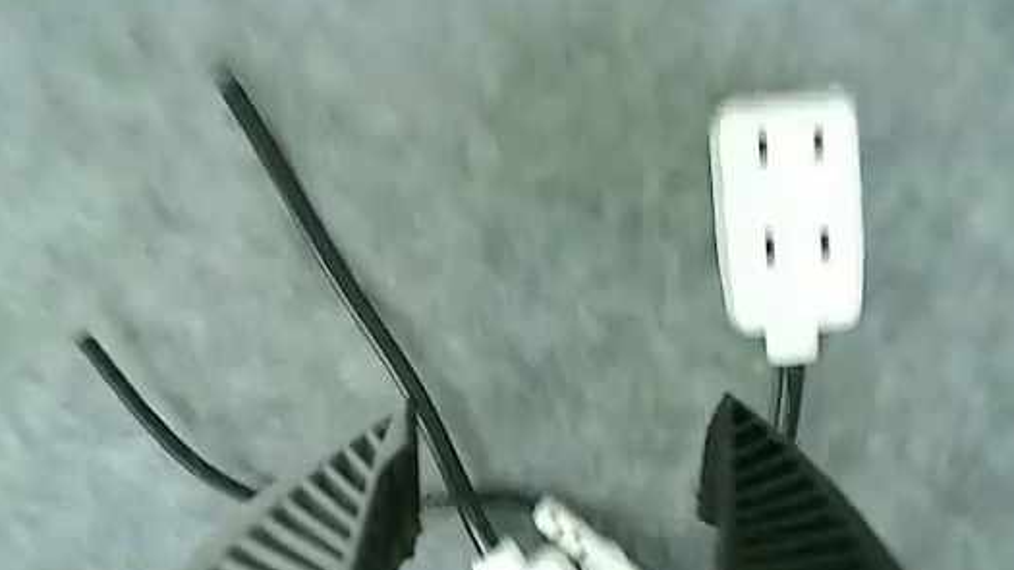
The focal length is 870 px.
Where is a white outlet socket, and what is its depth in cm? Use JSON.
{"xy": [788, 223], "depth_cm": 18.7}
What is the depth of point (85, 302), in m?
0.22
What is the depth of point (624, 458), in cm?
20.5
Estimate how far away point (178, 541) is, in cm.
21.2
